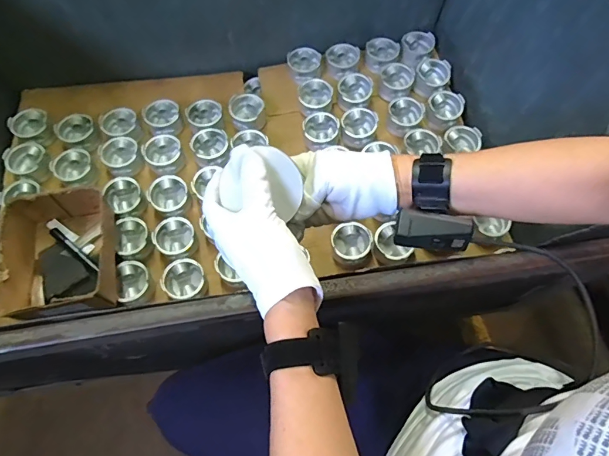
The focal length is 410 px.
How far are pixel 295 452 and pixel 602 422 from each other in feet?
0.59

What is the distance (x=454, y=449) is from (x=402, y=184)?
0.773 feet

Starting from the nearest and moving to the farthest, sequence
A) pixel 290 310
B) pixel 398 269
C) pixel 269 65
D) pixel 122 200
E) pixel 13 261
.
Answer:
pixel 290 310 → pixel 398 269 → pixel 13 261 → pixel 122 200 → pixel 269 65

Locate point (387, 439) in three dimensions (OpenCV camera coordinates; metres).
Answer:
(0.089, 0.226, 0.439)

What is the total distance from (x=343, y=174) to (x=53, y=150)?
769 millimetres

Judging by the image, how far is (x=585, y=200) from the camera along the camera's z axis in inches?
13.77

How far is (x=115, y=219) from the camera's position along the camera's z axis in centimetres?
81.4

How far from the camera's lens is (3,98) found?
2.939ft

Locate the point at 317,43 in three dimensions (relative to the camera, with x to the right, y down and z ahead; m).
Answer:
(0.032, -0.464, 1.027)

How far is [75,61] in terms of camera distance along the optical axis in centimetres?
92.9

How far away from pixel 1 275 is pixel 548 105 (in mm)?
967

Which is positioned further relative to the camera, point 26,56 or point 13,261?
point 26,56

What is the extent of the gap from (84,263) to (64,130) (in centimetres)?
33.3

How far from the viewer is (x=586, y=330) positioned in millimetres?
1076

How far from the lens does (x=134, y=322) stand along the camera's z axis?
1.238ft

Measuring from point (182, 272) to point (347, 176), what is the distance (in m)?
0.50

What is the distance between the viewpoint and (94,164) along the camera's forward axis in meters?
0.87

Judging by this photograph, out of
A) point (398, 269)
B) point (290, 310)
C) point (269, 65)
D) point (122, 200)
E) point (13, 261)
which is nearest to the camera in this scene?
point (290, 310)

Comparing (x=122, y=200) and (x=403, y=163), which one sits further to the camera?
(x=122, y=200)

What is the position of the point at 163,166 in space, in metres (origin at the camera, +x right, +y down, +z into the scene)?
(-0.300, -0.131, 0.873)

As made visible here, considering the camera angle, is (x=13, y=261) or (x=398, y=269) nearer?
(x=398, y=269)

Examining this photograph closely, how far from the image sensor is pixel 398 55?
970 millimetres

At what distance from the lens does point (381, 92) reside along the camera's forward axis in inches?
37.18
